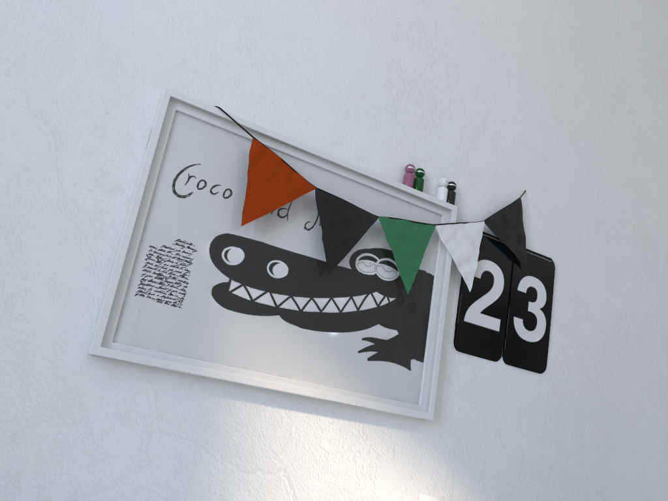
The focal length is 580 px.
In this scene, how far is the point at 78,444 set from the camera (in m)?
0.92

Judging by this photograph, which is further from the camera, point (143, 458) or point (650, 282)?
point (650, 282)

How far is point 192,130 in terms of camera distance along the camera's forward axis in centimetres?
107

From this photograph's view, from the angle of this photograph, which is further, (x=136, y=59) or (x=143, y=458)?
(x=136, y=59)

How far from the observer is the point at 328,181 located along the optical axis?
1.21 metres

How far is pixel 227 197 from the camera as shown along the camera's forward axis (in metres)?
1.09

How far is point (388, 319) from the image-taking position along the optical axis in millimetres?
1221

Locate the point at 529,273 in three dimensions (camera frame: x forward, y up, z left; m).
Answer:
(1.47, -0.05, -0.50)

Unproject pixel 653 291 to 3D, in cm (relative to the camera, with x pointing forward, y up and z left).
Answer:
(174, -11, -96)

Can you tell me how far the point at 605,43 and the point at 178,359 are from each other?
5.39 ft

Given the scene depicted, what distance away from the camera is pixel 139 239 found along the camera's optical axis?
0.99m

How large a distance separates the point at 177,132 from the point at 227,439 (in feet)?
1.85

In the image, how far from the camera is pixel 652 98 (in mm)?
1914

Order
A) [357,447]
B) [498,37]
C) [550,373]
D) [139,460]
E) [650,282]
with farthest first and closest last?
[650,282] > [498,37] > [550,373] > [357,447] > [139,460]

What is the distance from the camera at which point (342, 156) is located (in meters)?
1.26

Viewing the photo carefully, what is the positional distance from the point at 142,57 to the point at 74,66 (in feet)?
0.40

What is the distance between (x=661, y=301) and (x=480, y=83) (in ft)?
2.89

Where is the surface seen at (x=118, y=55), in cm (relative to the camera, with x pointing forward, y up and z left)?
(105, 36, 39)

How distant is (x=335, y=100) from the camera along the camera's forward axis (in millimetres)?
1277

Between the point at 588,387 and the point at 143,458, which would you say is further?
the point at 588,387

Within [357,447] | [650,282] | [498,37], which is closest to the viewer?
[357,447]

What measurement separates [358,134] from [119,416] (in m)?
0.75

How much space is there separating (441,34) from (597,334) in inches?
35.7
